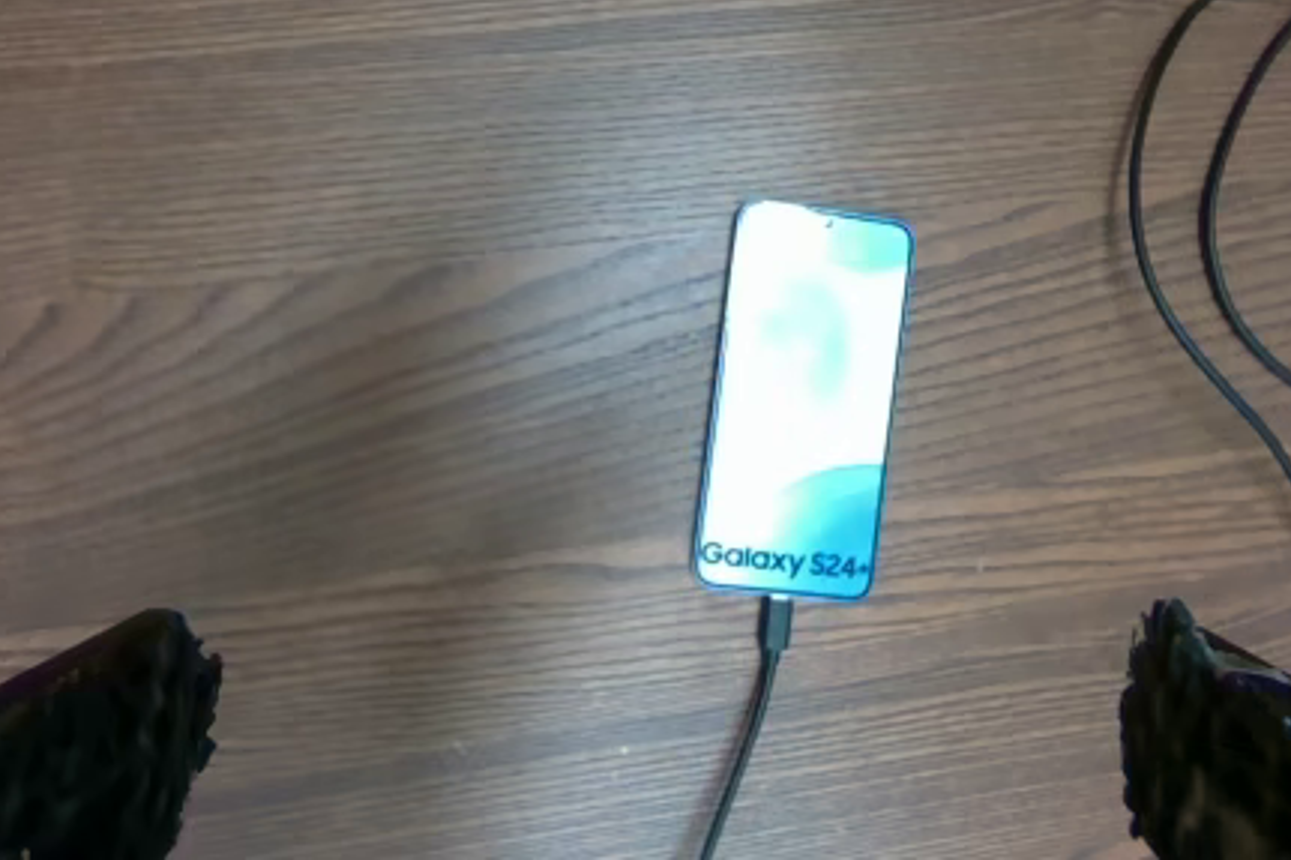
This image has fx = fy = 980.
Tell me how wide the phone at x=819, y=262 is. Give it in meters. Around 0.074 m
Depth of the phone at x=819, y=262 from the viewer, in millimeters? Around 402 mm
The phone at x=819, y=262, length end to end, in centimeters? Around 15.7 cm
